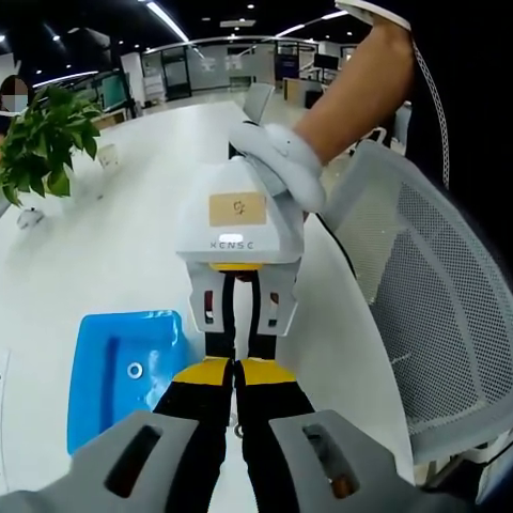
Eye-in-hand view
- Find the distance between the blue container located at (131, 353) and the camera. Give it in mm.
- 234 mm
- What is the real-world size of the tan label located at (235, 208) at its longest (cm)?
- 2.5 cm
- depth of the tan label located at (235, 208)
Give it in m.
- 0.099 m
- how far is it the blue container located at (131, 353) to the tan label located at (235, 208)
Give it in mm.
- 226 mm
